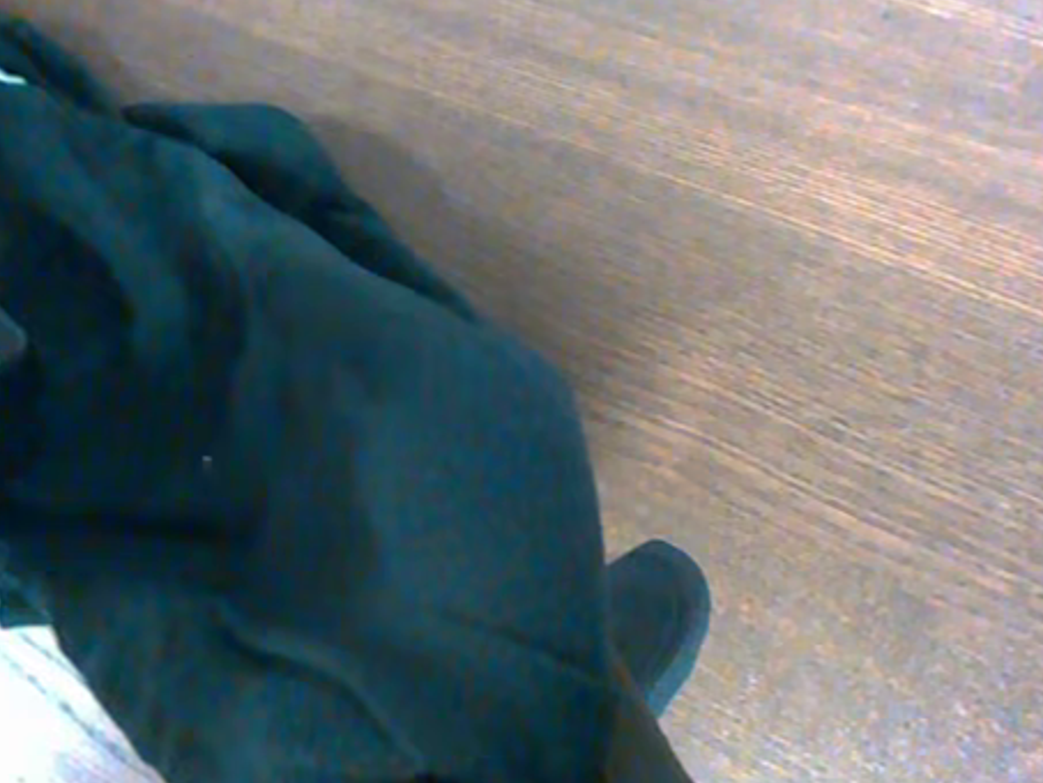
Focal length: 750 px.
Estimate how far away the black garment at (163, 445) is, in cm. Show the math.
Real span ≈ 19.4 cm
Edge pixels: (0, 614), (380, 223)
Span in the image = √((380 − 0)² + (614 − 223)²) = 545 px
Distance from the camera = focal length × real span ÷ span in the image = 750 × 19.4 ÷ 545 = 26.7 cm
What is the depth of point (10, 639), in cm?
26.3
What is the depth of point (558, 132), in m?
0.302
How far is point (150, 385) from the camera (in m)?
0.259
